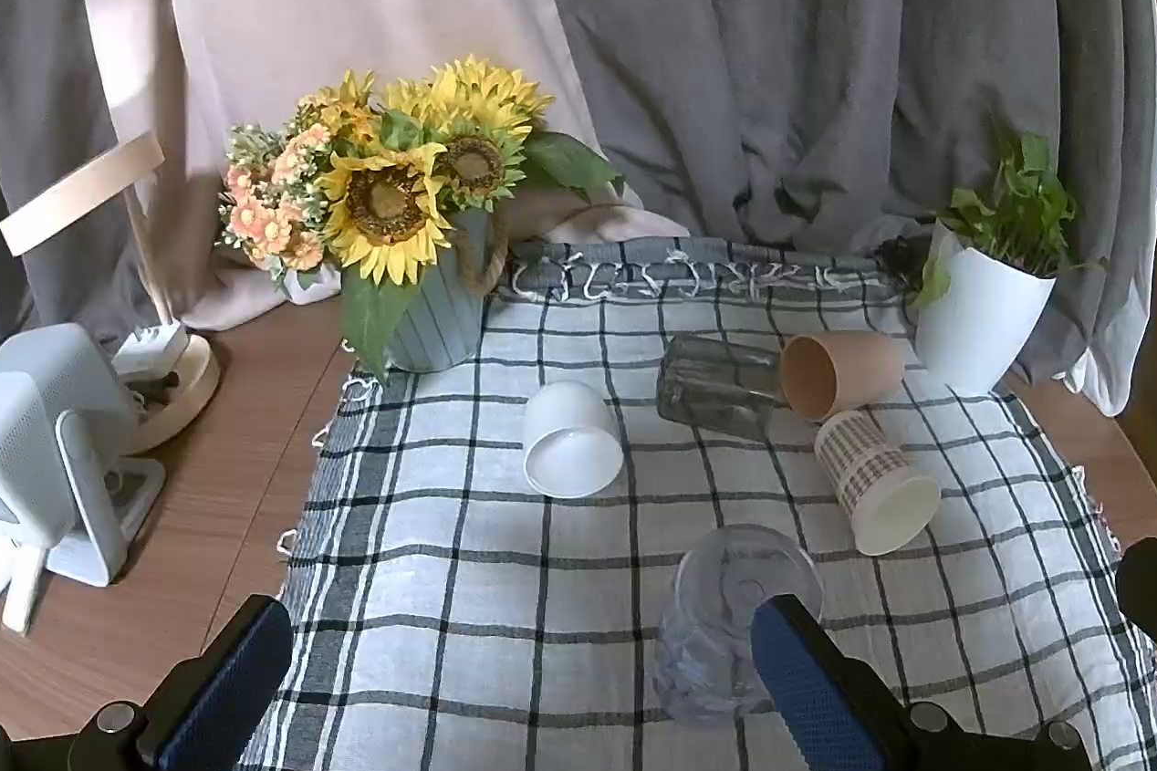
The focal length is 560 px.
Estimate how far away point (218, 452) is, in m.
0.476
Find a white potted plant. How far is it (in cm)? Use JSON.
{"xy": [975, 296], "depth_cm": 36.9}
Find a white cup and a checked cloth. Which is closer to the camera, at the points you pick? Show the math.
White cup: at (570, 435), depth ≈ 36.5 cm
Checked cloth: at (469, 765), depth ≈ 27.2 cm
Comparison: 27.2 < 36.5
Answer: checked cloth
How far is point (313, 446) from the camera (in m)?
0.467
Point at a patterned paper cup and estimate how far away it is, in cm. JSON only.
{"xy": [890, 502], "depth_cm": 30.6}
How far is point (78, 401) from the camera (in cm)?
32.7
